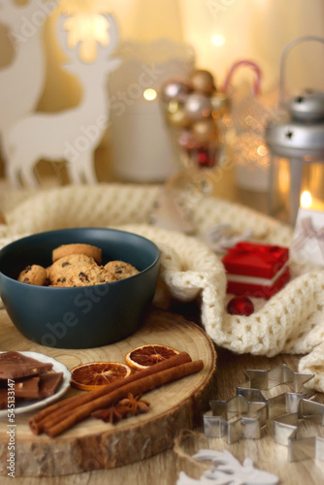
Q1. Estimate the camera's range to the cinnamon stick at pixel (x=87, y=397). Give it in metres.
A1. 0.904 metres, roughly.

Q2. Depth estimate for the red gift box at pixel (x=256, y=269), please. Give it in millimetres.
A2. It's roughly 1123 millimetres from the lens.

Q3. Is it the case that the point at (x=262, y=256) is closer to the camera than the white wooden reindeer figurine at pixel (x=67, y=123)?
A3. yep

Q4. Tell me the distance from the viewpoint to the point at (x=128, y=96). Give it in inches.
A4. Maybe 64.6 inches.

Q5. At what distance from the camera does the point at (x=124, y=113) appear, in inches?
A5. About 64.5 inches from the camera.

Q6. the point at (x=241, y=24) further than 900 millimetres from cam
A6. yep

